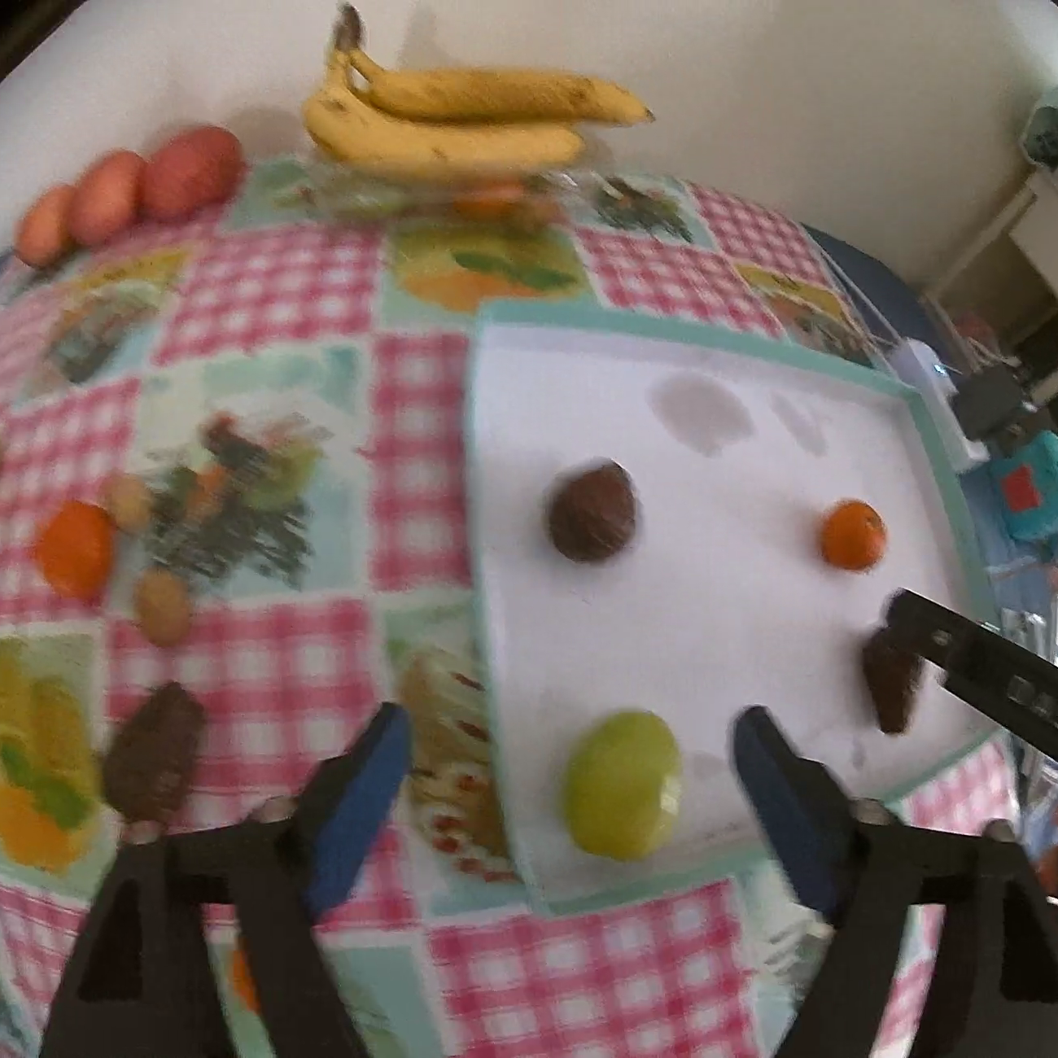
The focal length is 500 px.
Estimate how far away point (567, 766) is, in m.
0.160
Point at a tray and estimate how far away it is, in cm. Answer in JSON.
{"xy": [737, 439], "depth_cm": 23.5}
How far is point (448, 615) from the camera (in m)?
0.179
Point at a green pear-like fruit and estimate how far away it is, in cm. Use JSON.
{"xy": [624, 769], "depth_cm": 14.9}
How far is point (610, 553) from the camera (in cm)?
17.3
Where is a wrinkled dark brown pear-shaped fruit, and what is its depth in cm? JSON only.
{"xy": [592, 504], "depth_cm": 16.8}
